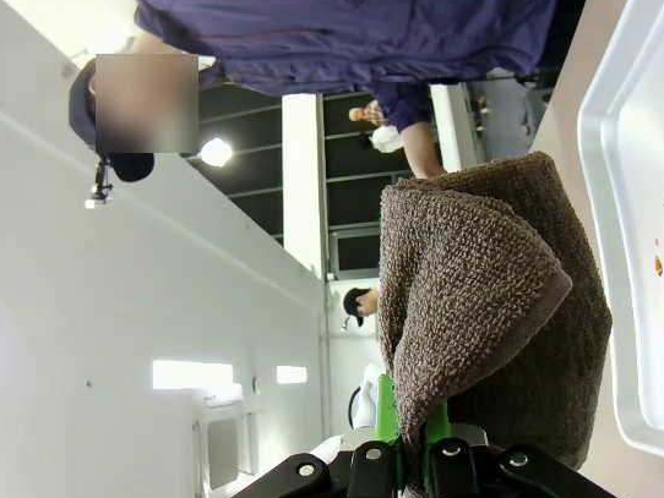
The scene depth at the point at [47, 260] is 171 centimeters.
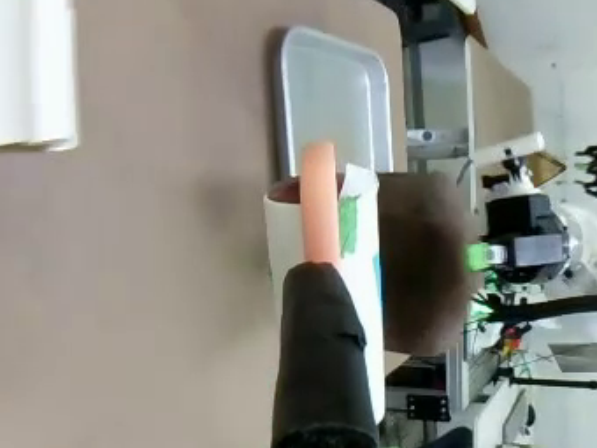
The scene depth at the point at [341, 329] is 15 centimeters.
